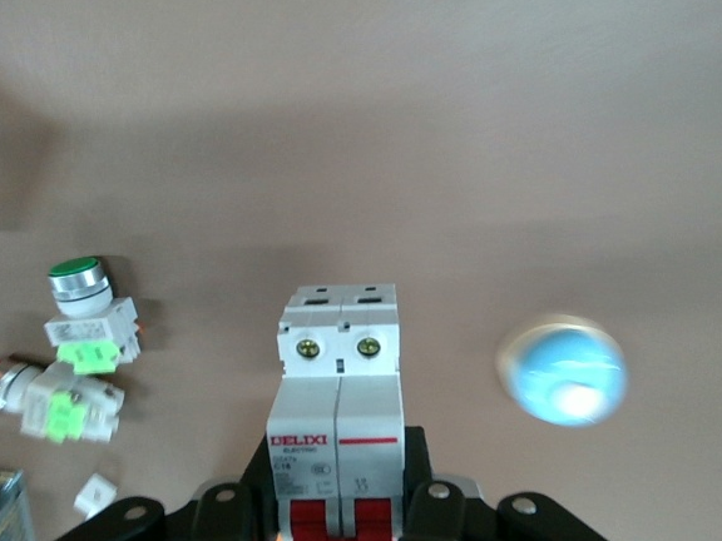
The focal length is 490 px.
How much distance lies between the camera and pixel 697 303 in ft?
0.92

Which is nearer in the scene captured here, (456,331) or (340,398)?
(340,398)

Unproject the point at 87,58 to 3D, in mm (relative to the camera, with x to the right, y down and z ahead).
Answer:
(-139, -108, 249)

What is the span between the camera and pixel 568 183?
259mm

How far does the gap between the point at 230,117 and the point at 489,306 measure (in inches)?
7.10

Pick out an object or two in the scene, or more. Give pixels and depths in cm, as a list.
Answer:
- circuit breaker (339, 387): 13.9 cm
- blue dome (562, 371): 26.4 cm

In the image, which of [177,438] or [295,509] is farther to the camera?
[177,438]

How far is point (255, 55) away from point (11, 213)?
0.558 feet

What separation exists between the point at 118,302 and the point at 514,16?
26.6 centimetres

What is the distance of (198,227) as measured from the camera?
280mm

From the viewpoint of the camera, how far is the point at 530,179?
0.26 meters

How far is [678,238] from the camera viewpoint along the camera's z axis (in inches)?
10.48

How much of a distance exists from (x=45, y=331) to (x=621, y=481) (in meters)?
0.40

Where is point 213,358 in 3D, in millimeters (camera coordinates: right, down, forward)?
(-94, 57, 312)

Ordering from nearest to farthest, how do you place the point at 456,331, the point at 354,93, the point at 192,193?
the point at 354,93 < the point at 192,193 < the point at 456,331

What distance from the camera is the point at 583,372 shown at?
262 millimetres

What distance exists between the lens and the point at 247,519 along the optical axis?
10.7 centimetres

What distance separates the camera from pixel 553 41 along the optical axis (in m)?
0.23
